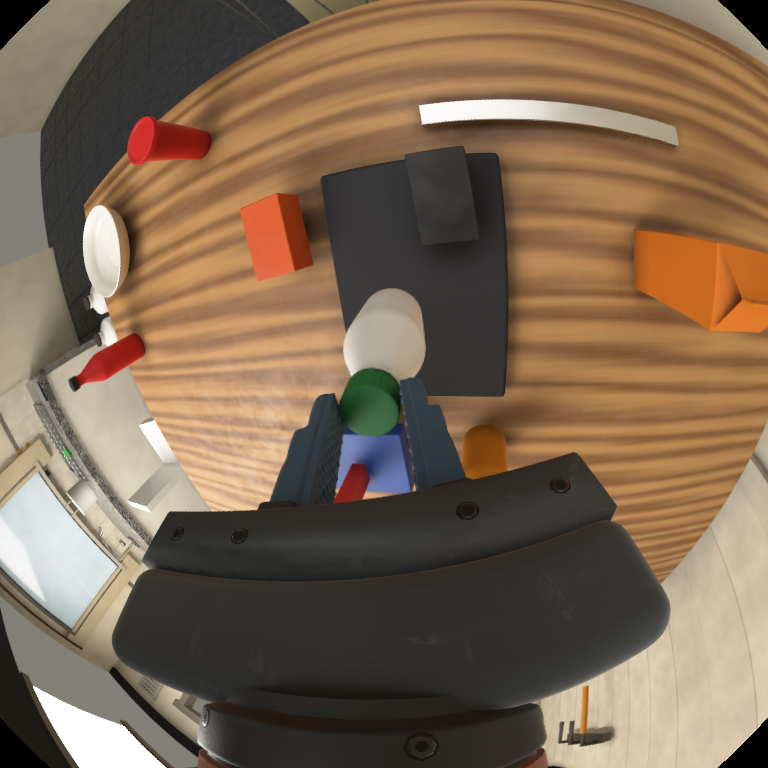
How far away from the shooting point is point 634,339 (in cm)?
33.1

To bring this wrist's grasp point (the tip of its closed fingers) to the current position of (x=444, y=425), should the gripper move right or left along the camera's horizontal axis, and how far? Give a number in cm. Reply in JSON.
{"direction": "right", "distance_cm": 2.8}

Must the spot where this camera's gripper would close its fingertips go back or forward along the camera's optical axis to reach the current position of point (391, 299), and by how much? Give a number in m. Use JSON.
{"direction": "forward", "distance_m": 0.088}

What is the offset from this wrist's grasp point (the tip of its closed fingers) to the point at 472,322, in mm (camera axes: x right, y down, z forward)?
(117, -86, 215)

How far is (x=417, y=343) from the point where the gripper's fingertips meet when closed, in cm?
6.8

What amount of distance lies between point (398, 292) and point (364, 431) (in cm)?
16.3

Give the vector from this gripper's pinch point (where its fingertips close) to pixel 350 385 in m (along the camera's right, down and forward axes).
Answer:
(-0.009, -0.009, -0.007)

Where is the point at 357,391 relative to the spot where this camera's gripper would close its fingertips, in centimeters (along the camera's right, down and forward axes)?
(-0.6, -0.6, -1.1)

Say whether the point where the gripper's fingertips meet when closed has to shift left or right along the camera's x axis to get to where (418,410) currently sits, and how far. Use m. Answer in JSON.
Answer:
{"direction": "right", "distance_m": 0.020}

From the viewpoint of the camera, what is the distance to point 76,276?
1.857 meters

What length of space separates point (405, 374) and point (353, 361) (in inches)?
1.27

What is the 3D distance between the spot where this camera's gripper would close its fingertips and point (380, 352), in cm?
3.7

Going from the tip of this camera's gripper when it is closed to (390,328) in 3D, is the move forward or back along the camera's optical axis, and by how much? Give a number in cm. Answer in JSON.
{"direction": "forward", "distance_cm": 4.0}

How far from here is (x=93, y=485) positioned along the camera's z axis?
1.815 m

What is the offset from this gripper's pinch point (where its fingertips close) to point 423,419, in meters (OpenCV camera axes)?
(0.021, 0.003, -0.042)

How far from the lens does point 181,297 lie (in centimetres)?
49.6

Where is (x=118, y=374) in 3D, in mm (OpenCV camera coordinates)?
(-2391, -86, 2033)

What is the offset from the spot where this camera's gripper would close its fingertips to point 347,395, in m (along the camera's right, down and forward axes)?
(-0.011, -0.004, -0.009)

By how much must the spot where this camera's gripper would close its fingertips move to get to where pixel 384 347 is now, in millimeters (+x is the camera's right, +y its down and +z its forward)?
(7, -31, 27)

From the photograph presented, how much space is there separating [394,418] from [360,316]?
94mm
